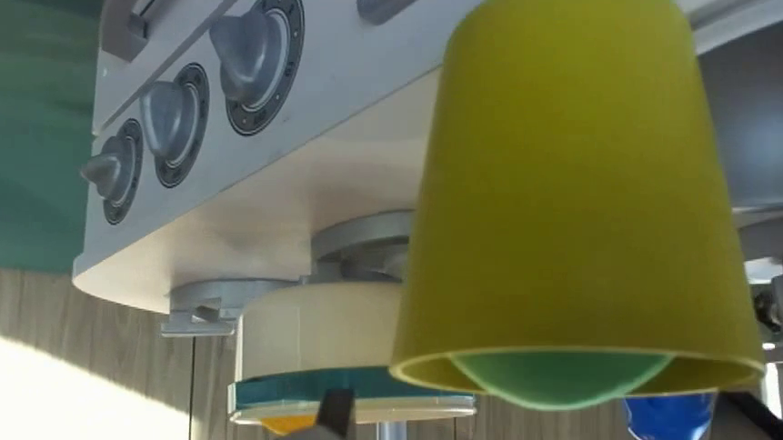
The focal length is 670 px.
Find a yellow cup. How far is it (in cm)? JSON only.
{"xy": [575, 258], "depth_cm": 11.7}
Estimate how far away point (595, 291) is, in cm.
11.5
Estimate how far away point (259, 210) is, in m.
0.28
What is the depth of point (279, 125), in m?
0.23
